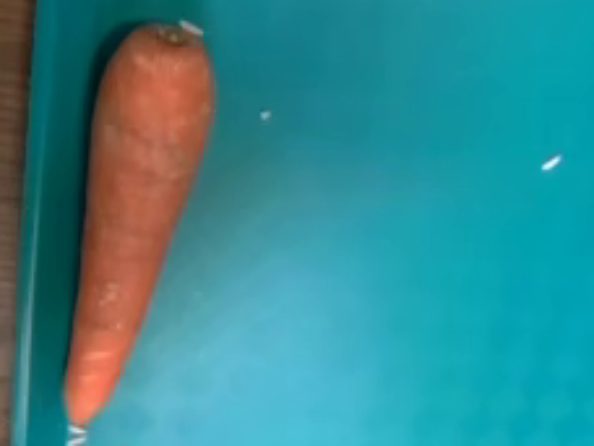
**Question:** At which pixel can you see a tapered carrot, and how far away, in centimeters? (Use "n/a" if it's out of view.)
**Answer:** [136, 204], 22.0cm

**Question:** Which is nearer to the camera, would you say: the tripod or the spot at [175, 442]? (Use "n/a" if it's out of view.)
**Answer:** n/a

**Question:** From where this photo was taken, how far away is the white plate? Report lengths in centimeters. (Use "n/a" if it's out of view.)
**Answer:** n/a

